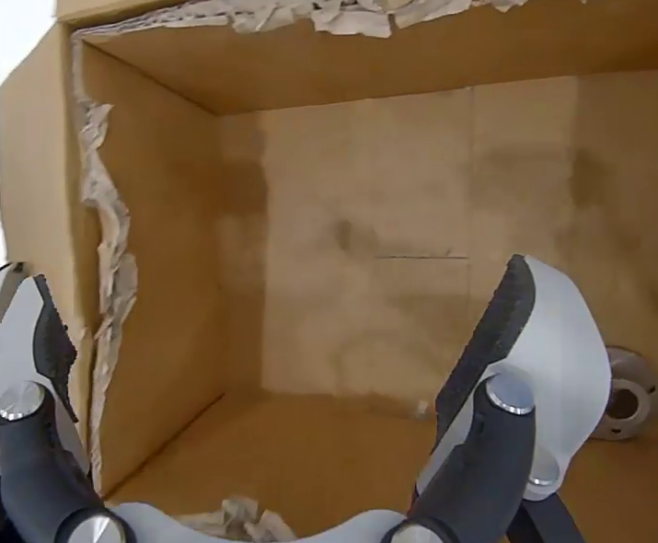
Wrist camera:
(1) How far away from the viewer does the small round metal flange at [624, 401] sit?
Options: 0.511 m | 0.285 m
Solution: 0.285 m
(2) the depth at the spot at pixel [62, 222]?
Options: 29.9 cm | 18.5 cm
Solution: 18.5 cm
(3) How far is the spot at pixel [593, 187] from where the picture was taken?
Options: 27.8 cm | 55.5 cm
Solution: 27.8 cm
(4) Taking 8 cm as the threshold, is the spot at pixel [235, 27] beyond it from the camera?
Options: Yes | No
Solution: Yes
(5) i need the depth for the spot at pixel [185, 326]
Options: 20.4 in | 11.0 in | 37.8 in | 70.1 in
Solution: 11.0 in
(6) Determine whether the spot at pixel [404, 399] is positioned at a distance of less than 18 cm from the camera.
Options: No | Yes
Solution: No
